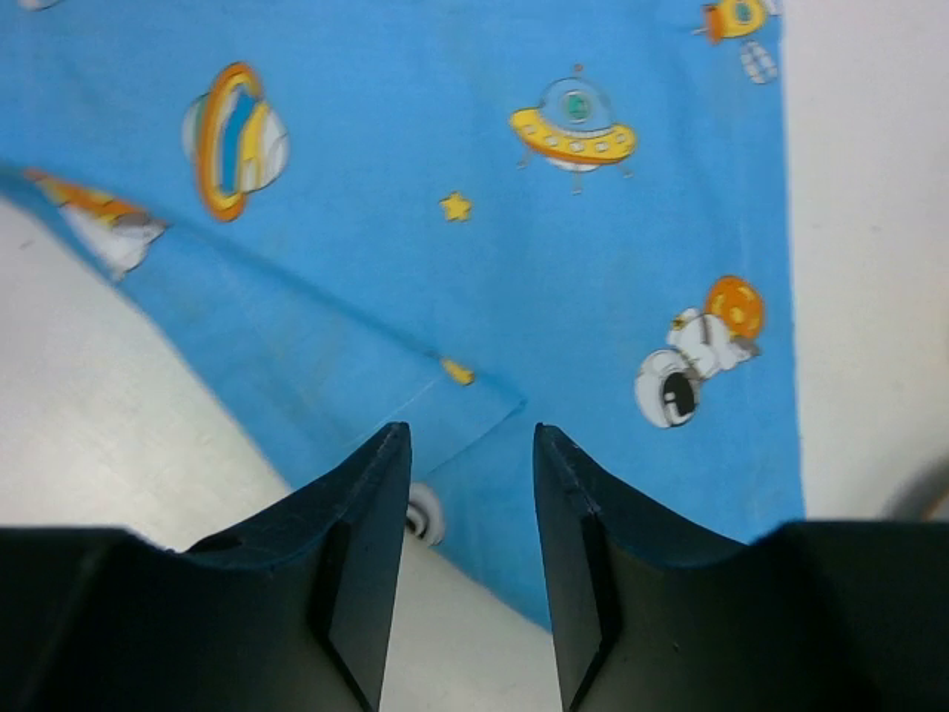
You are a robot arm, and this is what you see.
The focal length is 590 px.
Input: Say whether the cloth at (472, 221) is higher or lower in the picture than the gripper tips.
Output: Higher
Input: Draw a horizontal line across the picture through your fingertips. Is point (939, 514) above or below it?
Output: Below
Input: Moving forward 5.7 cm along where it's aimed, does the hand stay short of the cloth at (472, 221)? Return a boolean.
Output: True
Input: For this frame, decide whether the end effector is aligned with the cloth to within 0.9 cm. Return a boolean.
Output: False
